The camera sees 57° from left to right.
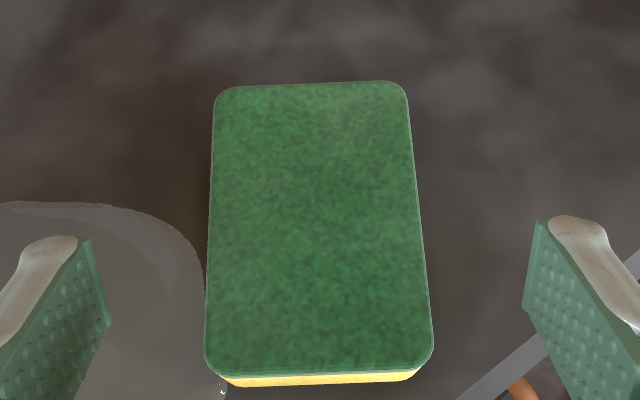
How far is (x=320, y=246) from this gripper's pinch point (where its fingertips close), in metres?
0.041

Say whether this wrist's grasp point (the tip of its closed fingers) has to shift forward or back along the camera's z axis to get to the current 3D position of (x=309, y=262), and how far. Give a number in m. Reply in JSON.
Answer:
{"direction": "forward", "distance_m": 0.039}

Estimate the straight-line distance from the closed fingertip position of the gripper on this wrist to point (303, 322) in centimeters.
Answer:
3.8

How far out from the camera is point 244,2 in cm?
25.4

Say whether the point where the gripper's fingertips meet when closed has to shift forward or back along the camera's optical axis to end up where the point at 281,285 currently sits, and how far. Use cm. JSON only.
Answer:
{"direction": "forward", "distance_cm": 3.7}

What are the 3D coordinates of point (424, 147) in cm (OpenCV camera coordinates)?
(4.0, -2.0, 22.5)

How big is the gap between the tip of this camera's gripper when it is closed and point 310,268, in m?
0.039

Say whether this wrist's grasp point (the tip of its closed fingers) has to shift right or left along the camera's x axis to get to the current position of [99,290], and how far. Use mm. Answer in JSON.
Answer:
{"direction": "left", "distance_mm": 48}

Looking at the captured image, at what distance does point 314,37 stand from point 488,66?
0.072m

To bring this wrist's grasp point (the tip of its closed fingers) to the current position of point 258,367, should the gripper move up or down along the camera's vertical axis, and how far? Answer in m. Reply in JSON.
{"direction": "down", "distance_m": 0.030}

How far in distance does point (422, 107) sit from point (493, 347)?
0.094 m

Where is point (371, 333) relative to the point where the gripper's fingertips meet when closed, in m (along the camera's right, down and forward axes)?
(0.016, 0.022, 0.031)

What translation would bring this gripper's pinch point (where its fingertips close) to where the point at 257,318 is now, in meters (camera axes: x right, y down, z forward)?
(-0.016, 0.018, 0.033)

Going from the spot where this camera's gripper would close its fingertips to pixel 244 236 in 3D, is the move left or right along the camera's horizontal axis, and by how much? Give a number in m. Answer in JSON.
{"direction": "left", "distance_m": 0.021}

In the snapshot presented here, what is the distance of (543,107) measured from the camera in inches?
9.09

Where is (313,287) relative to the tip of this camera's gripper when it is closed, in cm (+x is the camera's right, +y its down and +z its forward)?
(-0.1, 1.0, 3.6)

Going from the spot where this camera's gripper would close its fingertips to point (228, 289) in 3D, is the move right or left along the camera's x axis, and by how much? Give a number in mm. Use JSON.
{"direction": "left", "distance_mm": 25}

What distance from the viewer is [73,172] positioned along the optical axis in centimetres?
22.4

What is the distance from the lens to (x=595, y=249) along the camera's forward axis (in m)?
0.116

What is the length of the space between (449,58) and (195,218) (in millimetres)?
119
